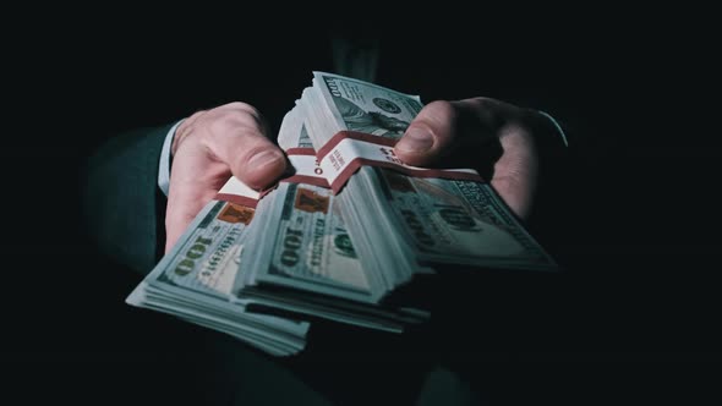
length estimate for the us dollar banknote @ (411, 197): 15 cm
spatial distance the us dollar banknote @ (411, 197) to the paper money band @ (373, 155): 3 cm
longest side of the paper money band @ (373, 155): 9 cm
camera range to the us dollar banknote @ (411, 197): 22 cm
